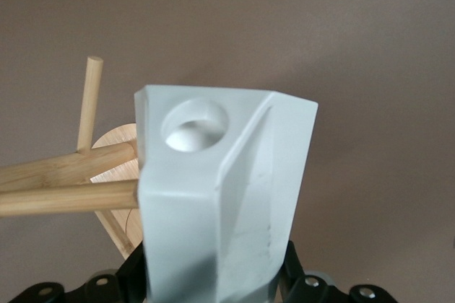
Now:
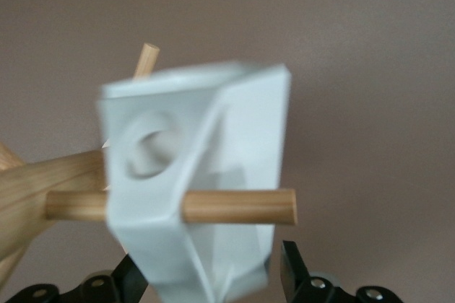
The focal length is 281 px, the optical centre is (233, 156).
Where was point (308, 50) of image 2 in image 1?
[279, 41]
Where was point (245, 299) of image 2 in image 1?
hidden
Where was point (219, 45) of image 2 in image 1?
[191, 45]
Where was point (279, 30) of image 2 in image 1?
[248, 24]
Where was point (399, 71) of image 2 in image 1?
[375, 53]
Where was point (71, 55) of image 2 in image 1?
[53, 69]
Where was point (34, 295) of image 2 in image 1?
on the gripper
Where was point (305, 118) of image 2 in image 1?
hidden
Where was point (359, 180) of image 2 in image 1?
[342, 165]
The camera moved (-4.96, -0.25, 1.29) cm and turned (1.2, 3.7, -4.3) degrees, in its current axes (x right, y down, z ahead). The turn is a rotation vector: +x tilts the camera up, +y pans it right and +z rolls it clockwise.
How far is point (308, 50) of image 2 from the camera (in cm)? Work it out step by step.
Match in image 1: (279, 41)
Lens distortion: small
Corrected for the turn = (279, 41) rotated by (-1.2, -3.7, 4.3) degrees = (268, 52)
Shift in x = 268 - 308 = -40 px
Pixels from centre = 268 - 233 = 35 px
Depth = (focal length * move right - pixels from centre * move ahead) / shift = (281 * (-4.96) - 35 * 1.29) / (-40) = (-1393.76 - 45.15) / (-40) = -1438.91 / (-40) = 36.0 cm
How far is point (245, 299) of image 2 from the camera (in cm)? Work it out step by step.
Match in image 1: hidden, so can't triangulate
Estimated depth ~ 37.8 cm
